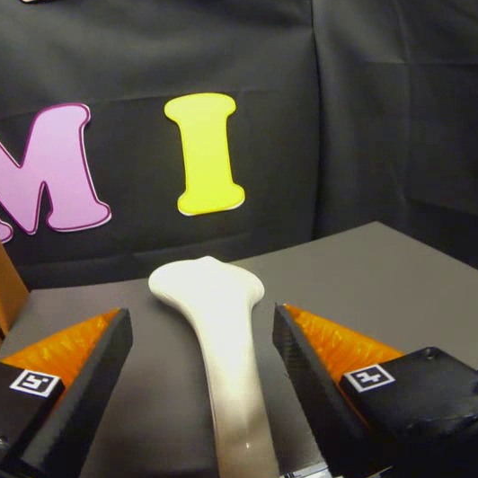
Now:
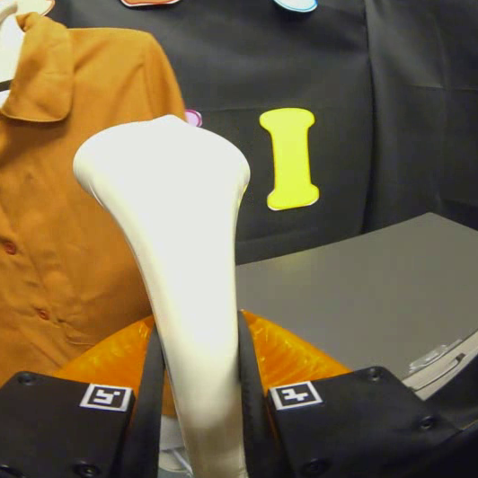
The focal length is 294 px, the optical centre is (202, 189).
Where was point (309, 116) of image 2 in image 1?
[229, 102]
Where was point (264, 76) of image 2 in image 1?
[176, 59]
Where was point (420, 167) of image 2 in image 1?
[379, 161]
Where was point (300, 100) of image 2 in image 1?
[222, 83]
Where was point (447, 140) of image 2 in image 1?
[413, 126]
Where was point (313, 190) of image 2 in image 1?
[236, 190]
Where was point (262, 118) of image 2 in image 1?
[168, 106]
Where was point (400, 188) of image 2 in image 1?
[356, 186]
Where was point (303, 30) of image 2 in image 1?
[225, 5]
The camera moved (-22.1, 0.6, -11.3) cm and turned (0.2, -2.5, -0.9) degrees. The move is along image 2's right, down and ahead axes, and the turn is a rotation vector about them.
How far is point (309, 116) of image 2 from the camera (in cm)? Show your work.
Match in image 1: (229, 102)
Lens distortion: too large to triangulate
Depth ≈ 83.0 cm
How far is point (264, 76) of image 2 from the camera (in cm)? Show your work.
Match in image 1: (176, 59)
Lens distortion: too large to triangulate
Depth ≈ 76.4 cm
